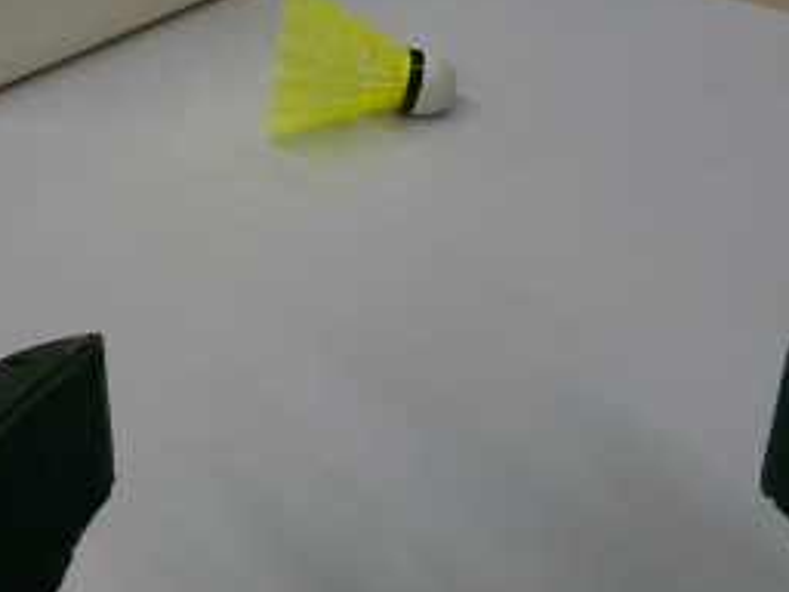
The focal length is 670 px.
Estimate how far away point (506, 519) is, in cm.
16.3
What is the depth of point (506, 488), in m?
0.168
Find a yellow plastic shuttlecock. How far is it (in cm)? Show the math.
Location: (343, 72)
Endpoints: (275, 56), (453, 75)
Size in the image = √((453 − 275)² + (75 − 56)²) = 179 px
Real size ≈ 7.6 cm
Distance from the camera = focal length × real size / size in the image = 670 × 7.6 / 179 = 28.4 cm
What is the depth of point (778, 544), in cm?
15.3
